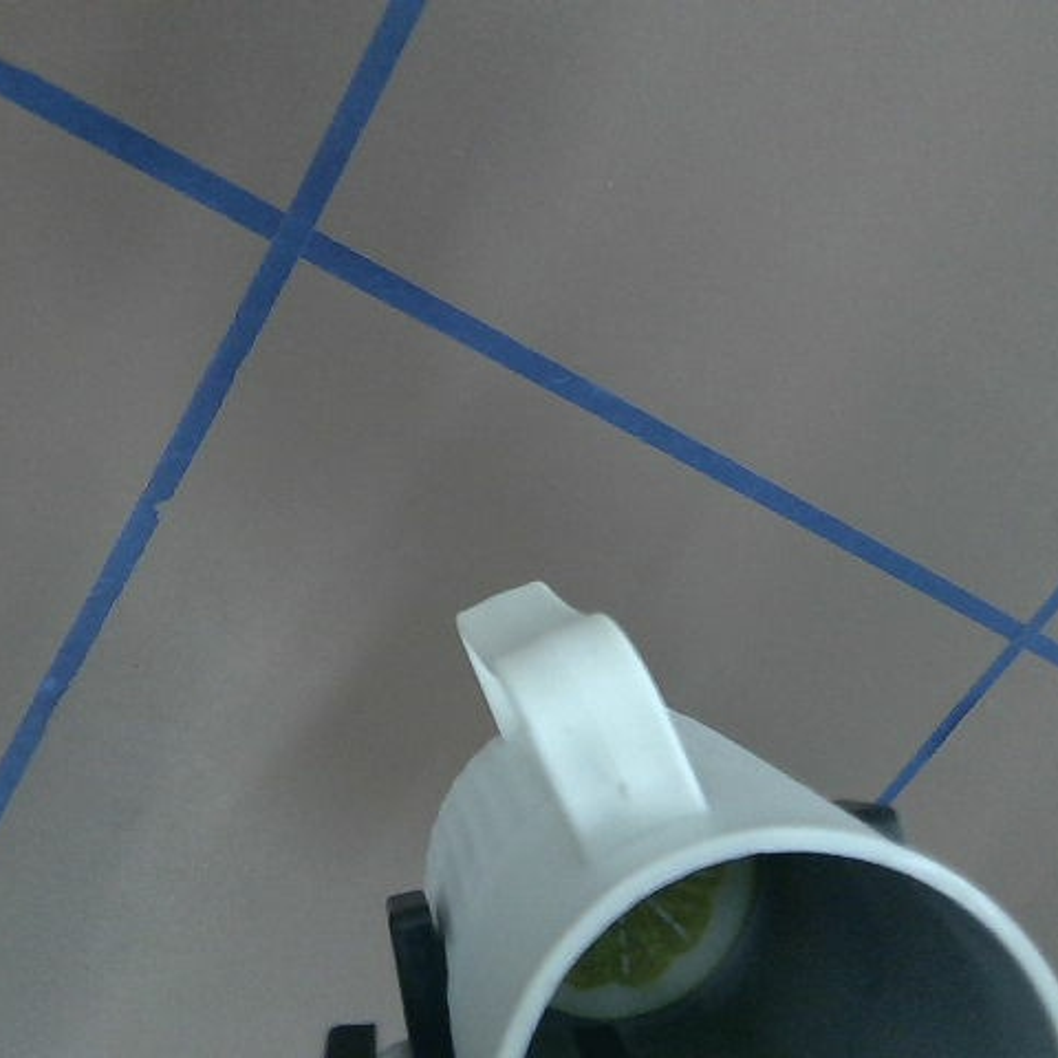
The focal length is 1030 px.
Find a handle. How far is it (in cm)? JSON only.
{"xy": [567, 684], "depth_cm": 15.7}
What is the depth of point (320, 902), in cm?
45.0
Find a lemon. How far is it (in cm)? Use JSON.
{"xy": [660, 948], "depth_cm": 21.1}
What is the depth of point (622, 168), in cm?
33.7
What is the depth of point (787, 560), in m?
0.43
